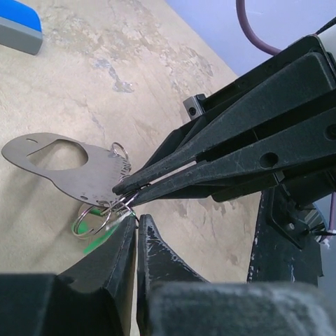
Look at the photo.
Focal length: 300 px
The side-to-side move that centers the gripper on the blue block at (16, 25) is 12.2 cm to the left.
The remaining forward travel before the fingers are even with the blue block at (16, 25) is 20.9 cm.
